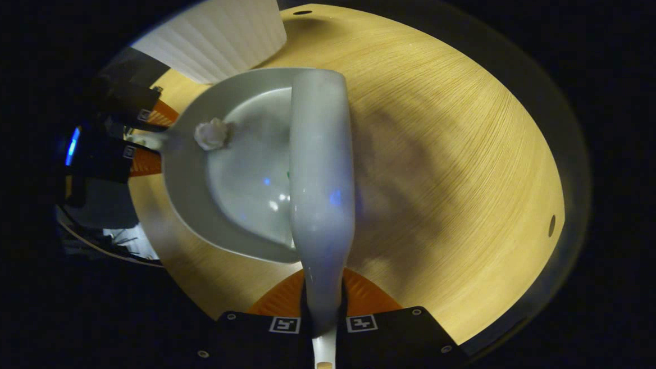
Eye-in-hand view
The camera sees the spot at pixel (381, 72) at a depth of 159 mm.
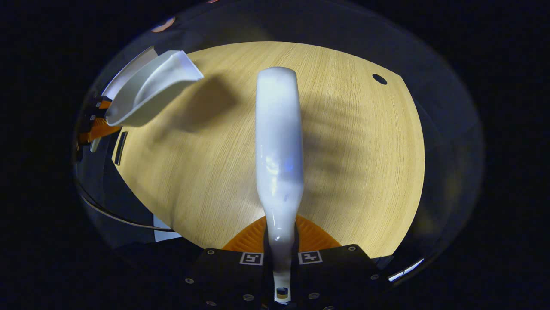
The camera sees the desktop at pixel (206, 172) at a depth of 205 mm.
